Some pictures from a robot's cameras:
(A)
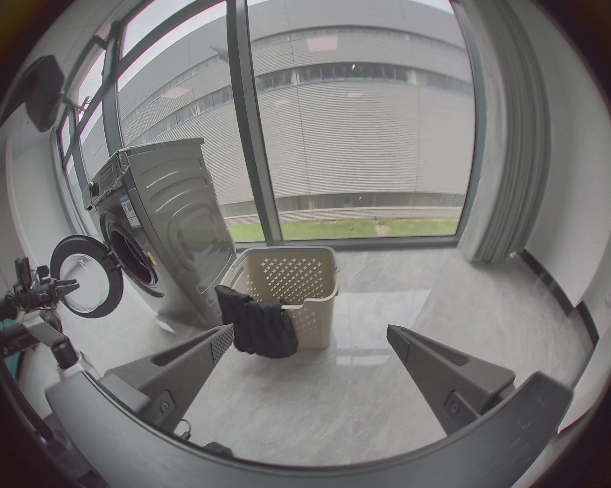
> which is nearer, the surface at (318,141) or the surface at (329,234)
The surface at (318,141).
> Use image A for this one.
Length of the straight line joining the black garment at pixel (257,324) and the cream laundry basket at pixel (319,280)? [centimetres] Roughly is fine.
32 cm.
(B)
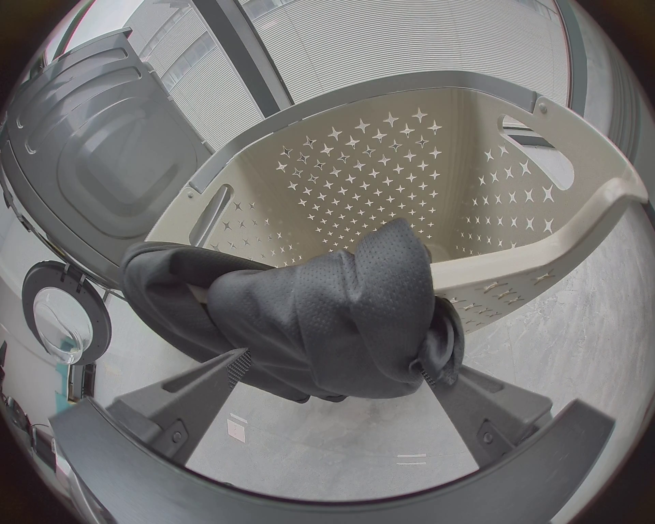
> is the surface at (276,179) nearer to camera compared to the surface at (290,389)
No.
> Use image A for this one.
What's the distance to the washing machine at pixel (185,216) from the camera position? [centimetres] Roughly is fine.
53 cm.
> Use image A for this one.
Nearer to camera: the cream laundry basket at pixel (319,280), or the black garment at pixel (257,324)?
The black garment.
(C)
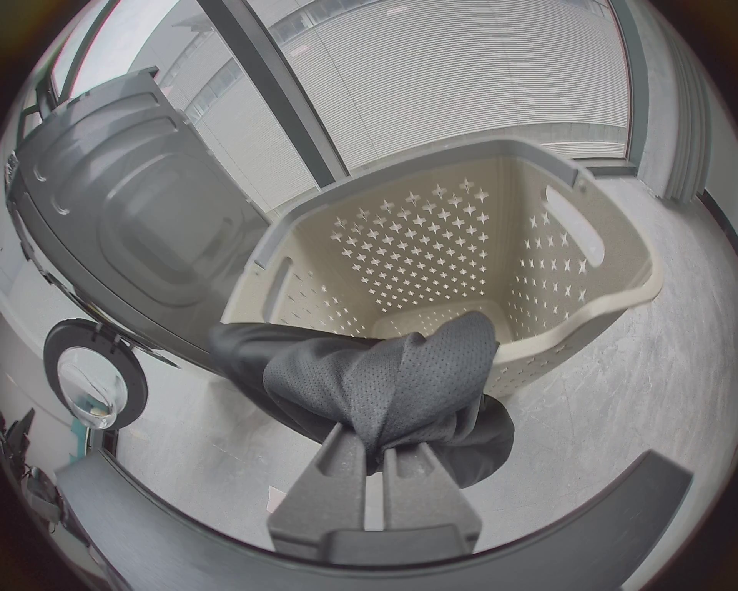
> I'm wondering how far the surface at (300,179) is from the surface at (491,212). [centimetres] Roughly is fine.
76 cm.
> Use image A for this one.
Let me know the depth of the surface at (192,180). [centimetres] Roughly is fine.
56 cm.
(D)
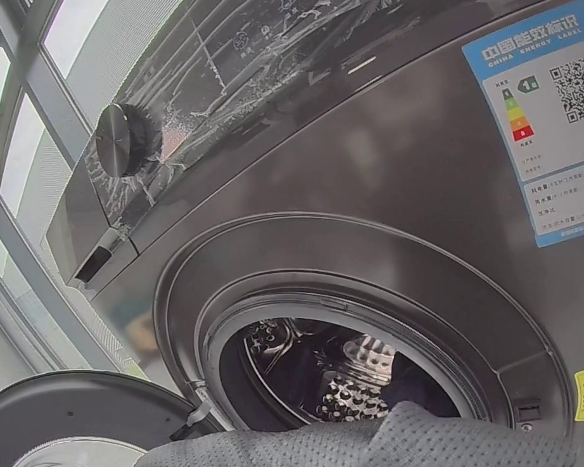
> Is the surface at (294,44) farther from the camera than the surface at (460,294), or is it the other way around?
The surface at (460,294).
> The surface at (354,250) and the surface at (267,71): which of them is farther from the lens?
The surface at (354,250).
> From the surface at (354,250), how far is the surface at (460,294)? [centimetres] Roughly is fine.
7 cm.
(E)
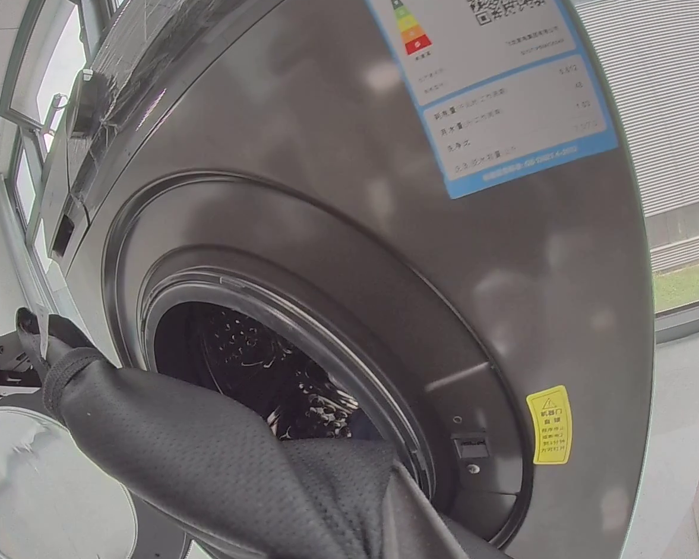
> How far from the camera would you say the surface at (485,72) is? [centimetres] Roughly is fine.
9 cm.
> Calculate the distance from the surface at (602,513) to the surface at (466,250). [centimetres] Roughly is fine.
20 cm.
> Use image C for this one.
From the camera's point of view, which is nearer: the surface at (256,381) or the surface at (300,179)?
The surface at (256,381).
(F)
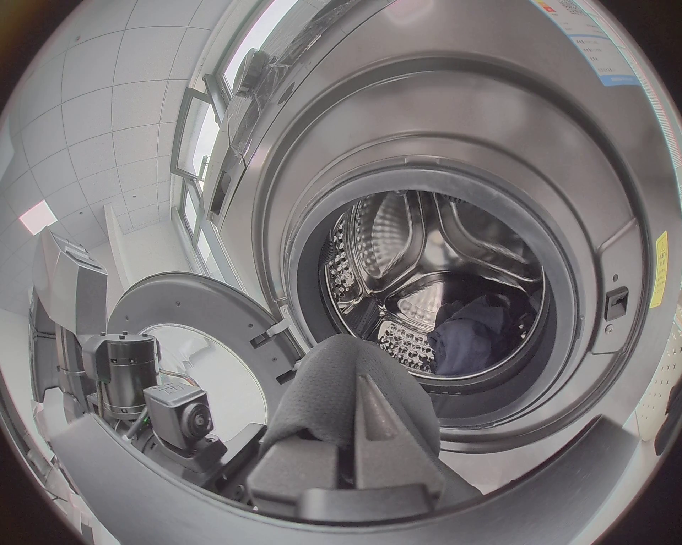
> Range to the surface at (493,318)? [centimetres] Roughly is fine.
25 cm.
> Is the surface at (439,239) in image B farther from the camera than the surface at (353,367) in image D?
No.
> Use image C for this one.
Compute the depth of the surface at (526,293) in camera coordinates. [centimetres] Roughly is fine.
28 cm.
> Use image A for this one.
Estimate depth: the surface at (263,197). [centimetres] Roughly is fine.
95 cm.
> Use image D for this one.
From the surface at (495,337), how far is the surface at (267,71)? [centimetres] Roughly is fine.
21 cm.
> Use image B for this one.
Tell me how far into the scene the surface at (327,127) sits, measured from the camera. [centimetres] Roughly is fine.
21 cm.
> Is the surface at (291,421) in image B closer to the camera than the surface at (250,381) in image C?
No.
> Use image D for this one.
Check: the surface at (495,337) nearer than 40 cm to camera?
Yes.
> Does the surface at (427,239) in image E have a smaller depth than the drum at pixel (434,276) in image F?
Yes.
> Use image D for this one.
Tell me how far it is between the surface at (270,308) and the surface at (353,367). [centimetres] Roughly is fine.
45 cm.
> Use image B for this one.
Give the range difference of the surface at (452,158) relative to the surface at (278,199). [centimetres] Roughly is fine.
-10 cm.
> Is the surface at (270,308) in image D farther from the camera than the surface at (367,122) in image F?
Yes.
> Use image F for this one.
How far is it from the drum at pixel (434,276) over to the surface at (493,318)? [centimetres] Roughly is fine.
18 cm.
